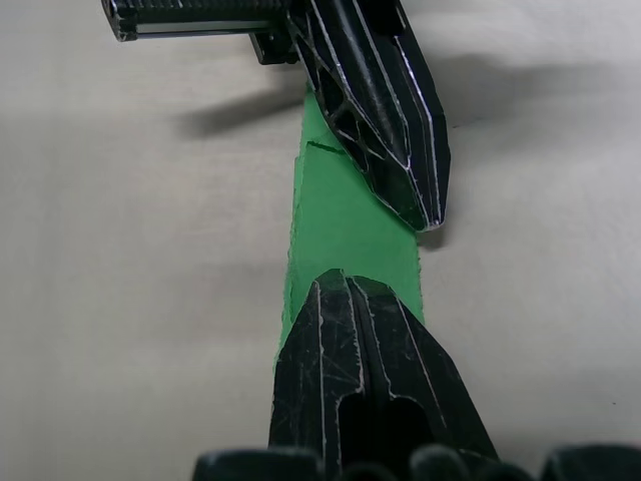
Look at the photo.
**Estimate the camera's range to the green paper @ (346, 215). Round it.**
4 inches

**Say whether the point at (218, 432) is located less than 6.1 inches from the camera that shot this.**
yep

**How far is the point at (502, 54) beyond the point at (590, 406) as seen from the camera? Round it.**
2 inches

**I want to know how far the point at (518, 215) is from the camera. Round it.**
5 inches

**How far does the camera sit from the point at (567, 148)? Round it.**
5 inches

**What's the z-distance of the point at (497, 375) from the camera? Round it.**
4 inches

